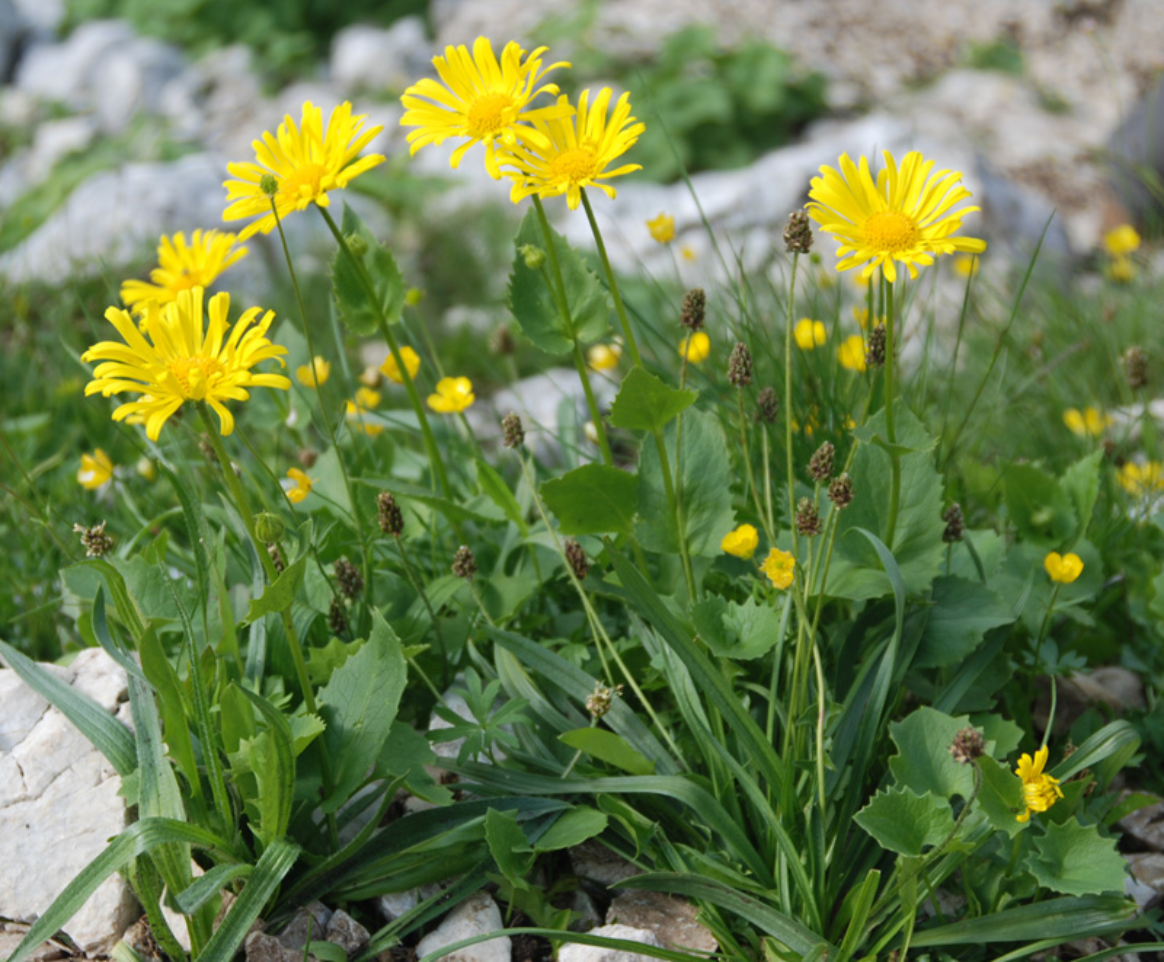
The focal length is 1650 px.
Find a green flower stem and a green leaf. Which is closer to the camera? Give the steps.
Green flower stem: pixel (396, 355), depth ~ 50.4 cm
Green leaf: pixel (361, 709), depth ~ 45.8 cm
Compare the depths: 45.8 < 50.4
Closer: green leaf
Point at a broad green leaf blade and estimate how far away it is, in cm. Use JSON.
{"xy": [592, 499], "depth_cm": 48.1}
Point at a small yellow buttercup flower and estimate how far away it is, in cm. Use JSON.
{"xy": [1036, 785], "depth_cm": 42.8}
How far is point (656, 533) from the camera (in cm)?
48.7
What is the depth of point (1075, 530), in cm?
53.3
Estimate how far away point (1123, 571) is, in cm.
57.9
